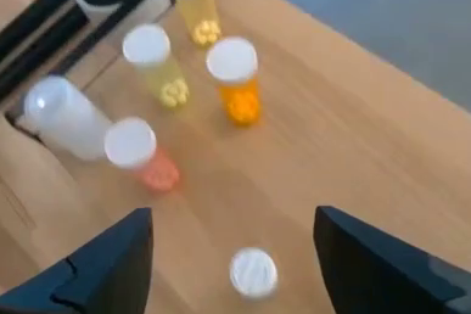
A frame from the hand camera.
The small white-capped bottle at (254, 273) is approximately 1.9 cm in width.
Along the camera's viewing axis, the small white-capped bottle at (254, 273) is 16.1 cm out.
